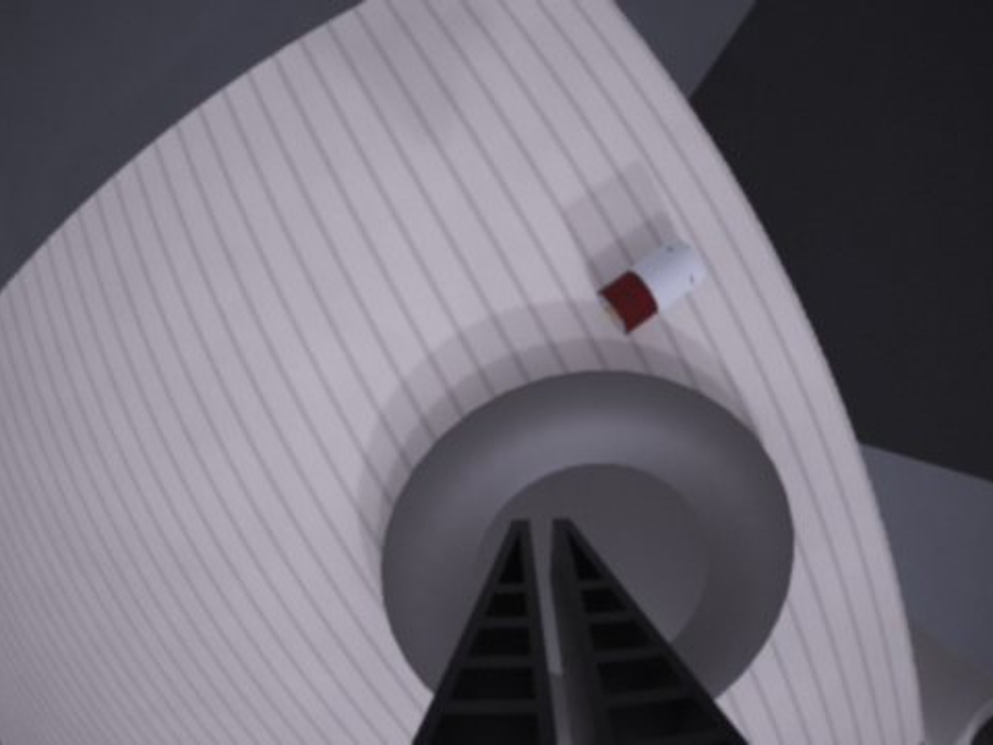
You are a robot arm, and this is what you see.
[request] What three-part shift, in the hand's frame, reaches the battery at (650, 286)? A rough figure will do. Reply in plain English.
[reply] To get to the battery at (650, 286): 7 centimetres to the right, 3 centimetres up and 15 centimetres forward.
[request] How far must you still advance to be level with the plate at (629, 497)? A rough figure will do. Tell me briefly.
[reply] Around 14 centimetres to go.
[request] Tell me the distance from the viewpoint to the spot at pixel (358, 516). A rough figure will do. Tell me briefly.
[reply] Maybe 28 centimetres.
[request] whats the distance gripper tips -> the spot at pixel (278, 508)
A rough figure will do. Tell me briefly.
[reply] About 22 centimetres from the spot at pixel (278, 508).
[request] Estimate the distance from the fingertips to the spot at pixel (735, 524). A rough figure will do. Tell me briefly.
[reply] It measures 20 centimetres.
